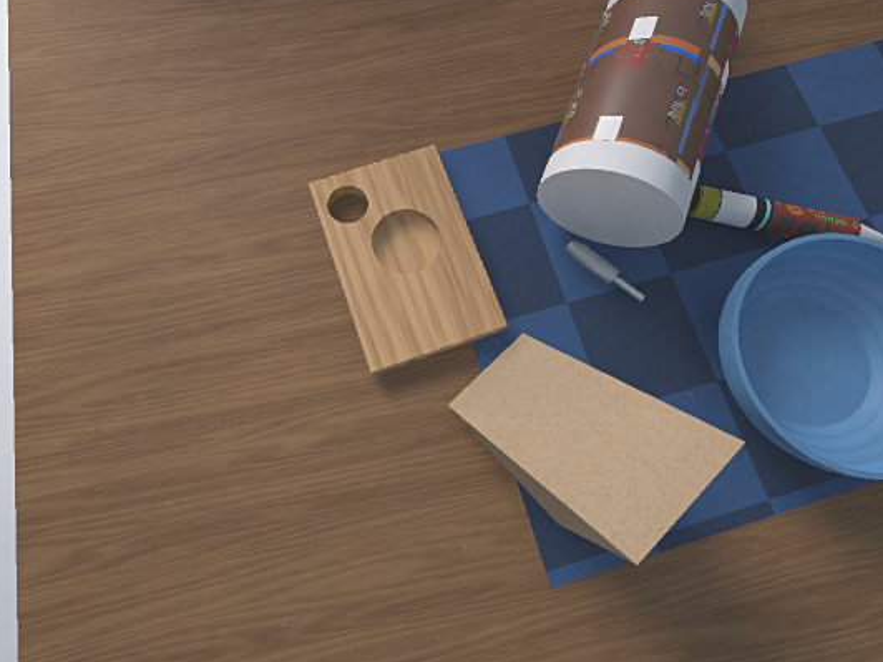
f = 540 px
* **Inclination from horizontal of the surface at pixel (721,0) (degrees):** 22
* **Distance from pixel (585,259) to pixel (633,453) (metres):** 0.11
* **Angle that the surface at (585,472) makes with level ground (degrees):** 51
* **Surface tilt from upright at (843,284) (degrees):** 46
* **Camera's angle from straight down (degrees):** 12
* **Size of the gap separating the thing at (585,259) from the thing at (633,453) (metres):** 0.05
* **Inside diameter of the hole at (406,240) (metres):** 0.04
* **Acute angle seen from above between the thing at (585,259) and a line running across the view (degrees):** 39
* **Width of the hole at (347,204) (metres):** 0.02
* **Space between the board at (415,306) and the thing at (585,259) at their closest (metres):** 0.04
